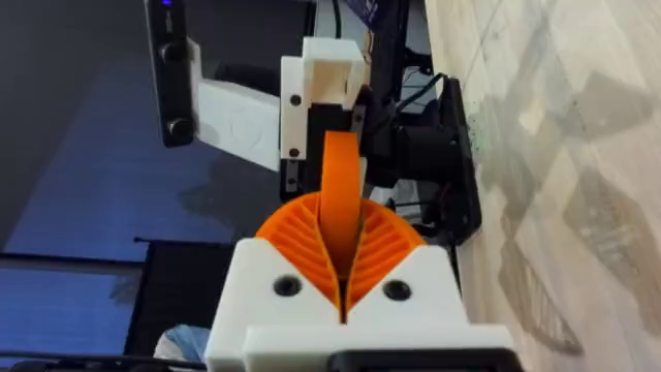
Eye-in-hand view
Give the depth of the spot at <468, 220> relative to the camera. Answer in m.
0.386 metres
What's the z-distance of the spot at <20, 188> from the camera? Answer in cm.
212.2 centimetres
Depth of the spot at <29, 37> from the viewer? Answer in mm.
2404 millimetres
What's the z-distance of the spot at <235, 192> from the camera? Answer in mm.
2273 millimetres
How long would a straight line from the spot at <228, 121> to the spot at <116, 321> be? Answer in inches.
82.8 inches
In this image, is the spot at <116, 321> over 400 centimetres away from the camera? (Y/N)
N
